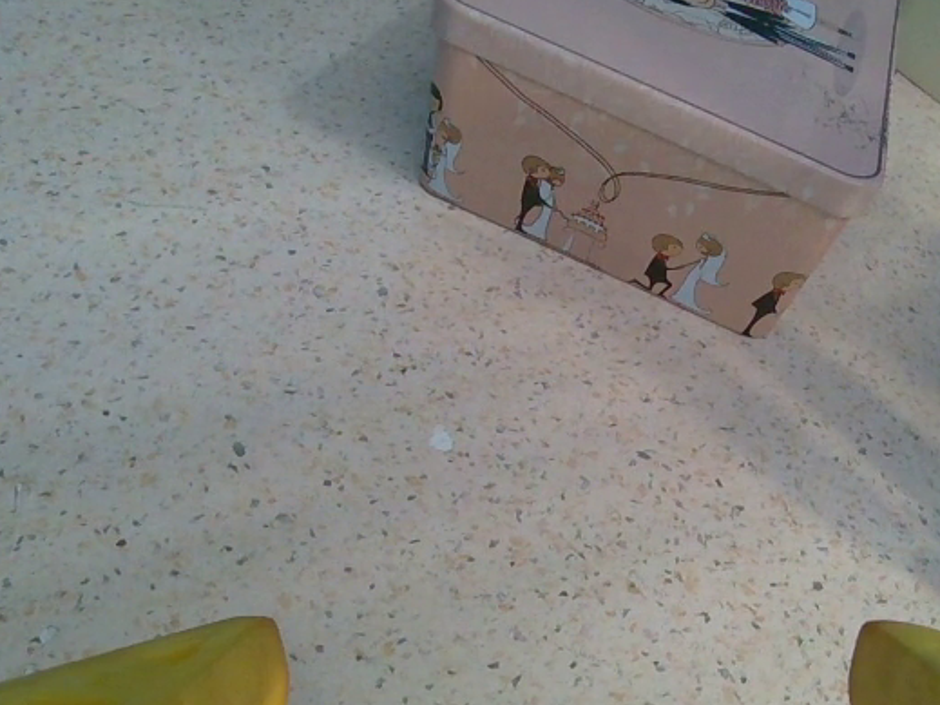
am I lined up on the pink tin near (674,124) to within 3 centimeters Nope.
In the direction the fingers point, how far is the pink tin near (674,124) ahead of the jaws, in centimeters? Approximately 20.3 centimeters.
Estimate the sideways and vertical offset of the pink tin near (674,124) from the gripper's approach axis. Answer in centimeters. Right: 3.7 centimeters / up: 4.6 centimeters.
